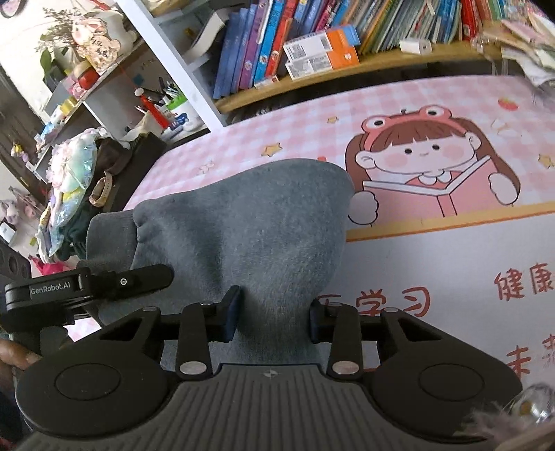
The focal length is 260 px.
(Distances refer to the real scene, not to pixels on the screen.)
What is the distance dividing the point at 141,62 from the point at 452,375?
3.447 ft

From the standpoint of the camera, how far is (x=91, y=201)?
0.565m

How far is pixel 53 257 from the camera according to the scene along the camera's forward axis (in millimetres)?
597

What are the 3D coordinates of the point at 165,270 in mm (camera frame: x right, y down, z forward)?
(-67, 26, 156)

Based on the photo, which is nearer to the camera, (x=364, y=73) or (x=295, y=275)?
(x=295, y=275)

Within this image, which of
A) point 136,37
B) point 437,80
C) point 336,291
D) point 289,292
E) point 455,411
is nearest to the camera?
point 455,411

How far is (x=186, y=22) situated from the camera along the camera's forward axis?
1.637 ft

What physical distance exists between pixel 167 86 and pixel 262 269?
2.681ft

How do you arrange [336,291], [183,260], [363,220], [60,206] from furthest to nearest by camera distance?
1. [60,206]
2. [363,220]
3. [336,291]
4. [183,260]

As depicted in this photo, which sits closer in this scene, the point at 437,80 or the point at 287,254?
the point at 287,254

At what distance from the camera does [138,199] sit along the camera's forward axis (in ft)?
1.754

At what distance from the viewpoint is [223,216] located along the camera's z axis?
0.522ft

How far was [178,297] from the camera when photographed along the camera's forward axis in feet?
0.493

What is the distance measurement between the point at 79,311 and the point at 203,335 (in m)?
0.163

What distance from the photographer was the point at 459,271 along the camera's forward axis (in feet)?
0.541

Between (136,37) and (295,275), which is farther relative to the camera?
(136,37)

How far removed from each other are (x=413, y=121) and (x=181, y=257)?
33.4 centimetres

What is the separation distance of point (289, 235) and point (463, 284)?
14.9cm

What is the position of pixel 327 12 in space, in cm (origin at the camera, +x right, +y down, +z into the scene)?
(11.4, -43.0, 36.3)

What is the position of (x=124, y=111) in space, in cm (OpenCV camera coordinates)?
(-51.6, -42.4, 74.1)

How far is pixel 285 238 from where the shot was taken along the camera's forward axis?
5.29 inches

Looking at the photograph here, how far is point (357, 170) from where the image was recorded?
28.5 centimetres

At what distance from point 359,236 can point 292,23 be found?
46.3 cm
